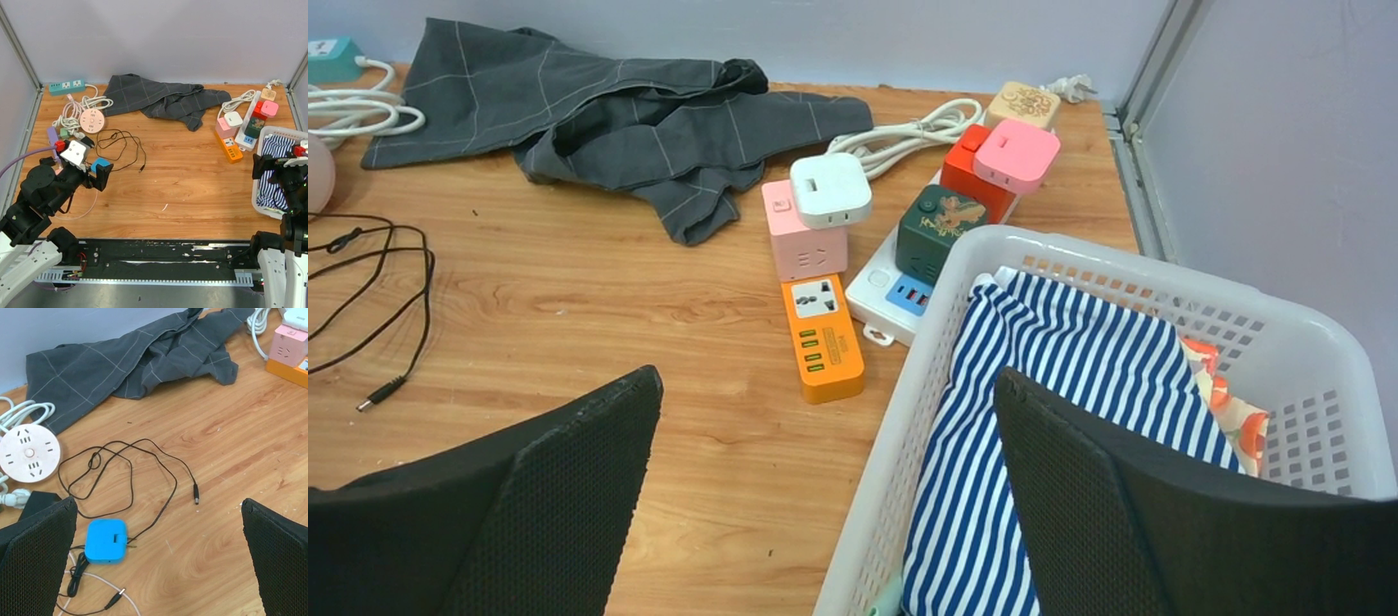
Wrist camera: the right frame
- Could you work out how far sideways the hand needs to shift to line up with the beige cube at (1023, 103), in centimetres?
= right by 16.6
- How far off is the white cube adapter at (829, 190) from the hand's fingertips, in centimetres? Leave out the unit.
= 29.0
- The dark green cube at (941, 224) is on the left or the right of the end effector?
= right
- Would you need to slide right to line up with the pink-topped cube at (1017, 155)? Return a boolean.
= true
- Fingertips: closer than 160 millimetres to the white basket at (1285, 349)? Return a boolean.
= false
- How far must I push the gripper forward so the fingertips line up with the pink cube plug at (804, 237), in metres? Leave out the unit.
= 0.233
